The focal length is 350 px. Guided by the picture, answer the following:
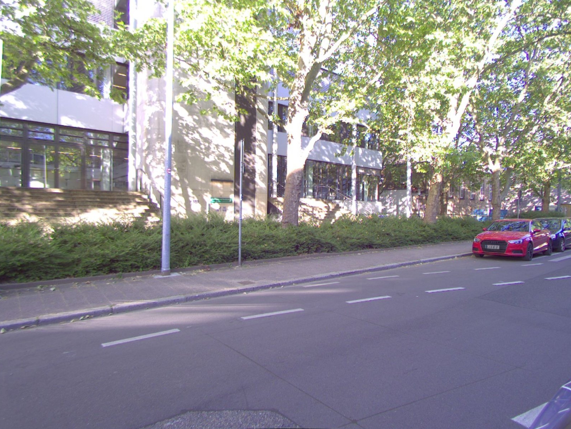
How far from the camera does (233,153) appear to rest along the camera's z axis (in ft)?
60.7

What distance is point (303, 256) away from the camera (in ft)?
35.5

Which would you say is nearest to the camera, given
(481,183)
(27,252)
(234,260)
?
(27,252)

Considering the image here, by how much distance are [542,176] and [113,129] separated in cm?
3025

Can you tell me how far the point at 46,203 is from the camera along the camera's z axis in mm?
12991

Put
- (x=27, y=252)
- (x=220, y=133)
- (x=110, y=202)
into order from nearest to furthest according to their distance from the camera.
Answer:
(x=27, y=252) → (x=110, y=202) → (x=220, y=133)

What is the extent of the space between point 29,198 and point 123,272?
8.05 meters

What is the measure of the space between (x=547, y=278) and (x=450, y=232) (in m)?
8.98

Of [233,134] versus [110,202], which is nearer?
[110,202]

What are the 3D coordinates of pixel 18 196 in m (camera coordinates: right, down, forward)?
(-9.75, -0.65, 13.00)

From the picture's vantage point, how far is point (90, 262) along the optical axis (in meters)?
7.30

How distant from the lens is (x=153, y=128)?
16.6 m

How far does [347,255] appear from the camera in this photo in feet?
38.6

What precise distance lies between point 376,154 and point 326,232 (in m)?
24.1

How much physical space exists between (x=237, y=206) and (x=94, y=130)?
337 inches

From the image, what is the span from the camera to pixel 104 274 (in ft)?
24.4

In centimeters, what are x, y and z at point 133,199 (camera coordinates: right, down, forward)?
(-665, -64, 1553)

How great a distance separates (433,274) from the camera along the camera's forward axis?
898 centimetres

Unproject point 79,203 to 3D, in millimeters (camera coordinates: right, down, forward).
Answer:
(-7894, -389, 13663)

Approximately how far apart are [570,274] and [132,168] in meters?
16.3

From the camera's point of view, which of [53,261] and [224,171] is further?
[224,171]

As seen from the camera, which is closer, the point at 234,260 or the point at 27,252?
the point at 27,252

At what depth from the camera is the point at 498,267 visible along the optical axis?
9952mm
